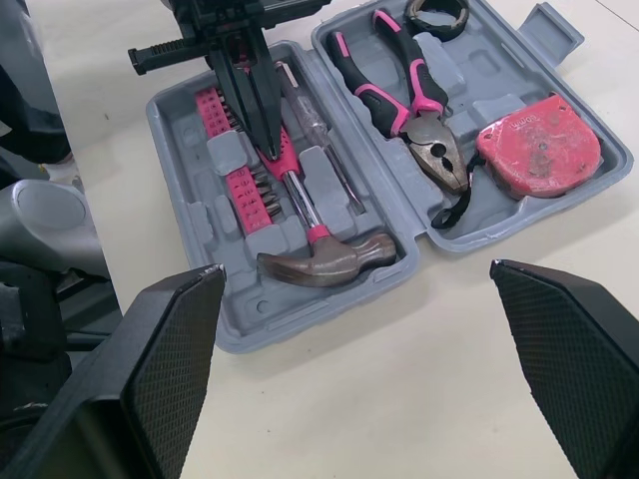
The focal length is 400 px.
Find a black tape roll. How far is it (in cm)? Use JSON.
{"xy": [437, 32], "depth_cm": 27.7}
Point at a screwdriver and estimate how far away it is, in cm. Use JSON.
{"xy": [316, 129], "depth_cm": 25.8}
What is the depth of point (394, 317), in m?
0.21
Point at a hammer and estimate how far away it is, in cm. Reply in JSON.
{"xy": [335, 263], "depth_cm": 21.5}
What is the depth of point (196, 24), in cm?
21.4
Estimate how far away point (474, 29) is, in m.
0.28
